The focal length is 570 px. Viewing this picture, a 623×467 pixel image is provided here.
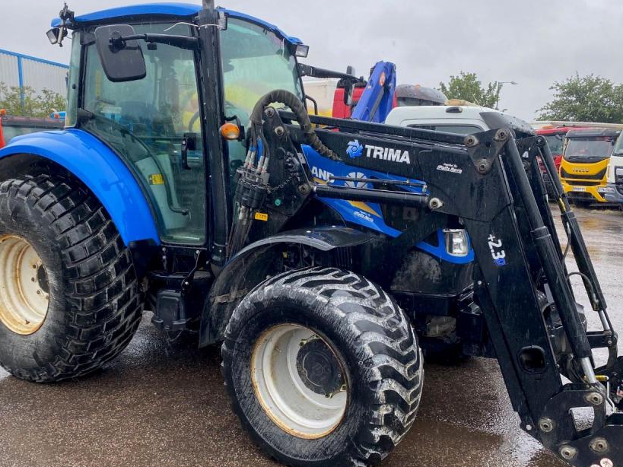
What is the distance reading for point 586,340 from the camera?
2.39 meters

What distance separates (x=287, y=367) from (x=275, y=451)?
399 millimetres

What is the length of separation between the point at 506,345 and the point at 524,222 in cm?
54

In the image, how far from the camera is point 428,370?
393cm

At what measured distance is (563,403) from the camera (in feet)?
7.77

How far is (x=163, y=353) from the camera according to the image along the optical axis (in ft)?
13.5

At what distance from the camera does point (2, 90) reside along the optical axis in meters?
21.0

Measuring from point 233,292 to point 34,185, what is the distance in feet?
4.67

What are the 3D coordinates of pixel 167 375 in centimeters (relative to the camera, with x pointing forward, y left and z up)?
(374, 95, -94)

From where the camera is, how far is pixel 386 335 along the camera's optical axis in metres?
2.40

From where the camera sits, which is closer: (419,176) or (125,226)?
(419,176)

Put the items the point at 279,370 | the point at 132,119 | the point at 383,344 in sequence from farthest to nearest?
the point at 132,119, the point at 279,370, the point at 383,344

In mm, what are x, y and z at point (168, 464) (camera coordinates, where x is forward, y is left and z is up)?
(2725, 691, -1115)

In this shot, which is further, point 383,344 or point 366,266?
point 366,266

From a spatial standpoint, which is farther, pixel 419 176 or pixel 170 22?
pixel 170 22

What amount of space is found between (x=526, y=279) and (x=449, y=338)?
30.8 inches

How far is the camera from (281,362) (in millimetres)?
2855

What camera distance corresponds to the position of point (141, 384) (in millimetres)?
3611

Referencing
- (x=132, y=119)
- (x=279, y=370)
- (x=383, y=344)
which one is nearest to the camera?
(x=383, y=344)

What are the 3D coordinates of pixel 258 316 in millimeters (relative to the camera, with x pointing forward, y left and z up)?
(2660, 250, -387)

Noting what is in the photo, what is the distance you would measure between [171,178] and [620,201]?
14446mm

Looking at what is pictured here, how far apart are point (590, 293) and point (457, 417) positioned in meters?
1.01

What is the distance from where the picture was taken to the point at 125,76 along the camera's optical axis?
9.26 ft
